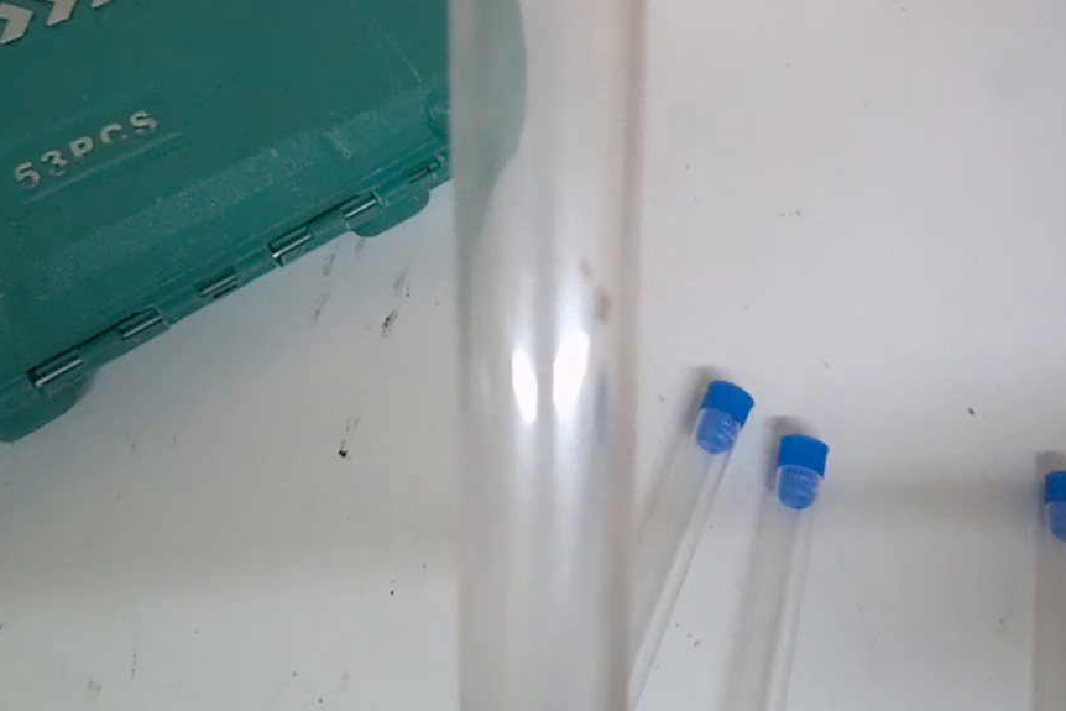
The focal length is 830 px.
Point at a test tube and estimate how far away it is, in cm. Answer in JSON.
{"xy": [691, 476], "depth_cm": 28.0}
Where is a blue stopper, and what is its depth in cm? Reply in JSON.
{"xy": [799, 450], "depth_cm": 28.0}
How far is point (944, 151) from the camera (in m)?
0.351
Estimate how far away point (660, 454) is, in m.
0.281
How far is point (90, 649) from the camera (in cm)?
23.4
